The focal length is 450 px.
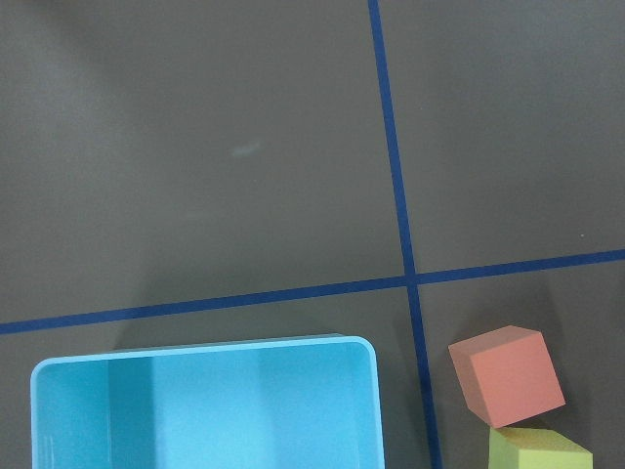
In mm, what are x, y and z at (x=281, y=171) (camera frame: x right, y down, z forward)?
(-30, -62, 435)

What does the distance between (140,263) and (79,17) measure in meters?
0.252

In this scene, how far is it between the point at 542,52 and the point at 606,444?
37.9cm

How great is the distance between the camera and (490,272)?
42.9 cm

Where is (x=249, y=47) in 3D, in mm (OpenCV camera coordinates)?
(-62, -186, 445)

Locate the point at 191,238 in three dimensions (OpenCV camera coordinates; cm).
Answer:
(-11.4, 0.2, 42.7)

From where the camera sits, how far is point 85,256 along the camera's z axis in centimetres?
42.4

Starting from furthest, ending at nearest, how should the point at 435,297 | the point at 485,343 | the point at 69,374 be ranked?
the point at 435,297
the point at 485,343
the point at 69,374

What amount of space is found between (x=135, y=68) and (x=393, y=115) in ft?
0.837

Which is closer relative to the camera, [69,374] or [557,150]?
[69,374]

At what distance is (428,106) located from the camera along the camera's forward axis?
443mm

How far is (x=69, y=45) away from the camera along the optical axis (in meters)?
0.443

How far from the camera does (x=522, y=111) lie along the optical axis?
1.455 feet

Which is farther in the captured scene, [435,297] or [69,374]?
[435,297]

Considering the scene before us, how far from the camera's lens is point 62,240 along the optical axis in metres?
0.425

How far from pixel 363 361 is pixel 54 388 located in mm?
231

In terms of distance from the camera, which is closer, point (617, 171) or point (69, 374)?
point (69, 374)

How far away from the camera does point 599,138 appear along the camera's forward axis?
1.452 ft

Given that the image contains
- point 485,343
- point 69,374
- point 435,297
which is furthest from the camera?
point 435,297

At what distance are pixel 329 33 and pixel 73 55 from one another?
25.1 centimetres

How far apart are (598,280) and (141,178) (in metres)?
0.446

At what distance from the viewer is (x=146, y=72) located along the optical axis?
0.441 m

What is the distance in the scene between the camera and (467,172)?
1.434ft
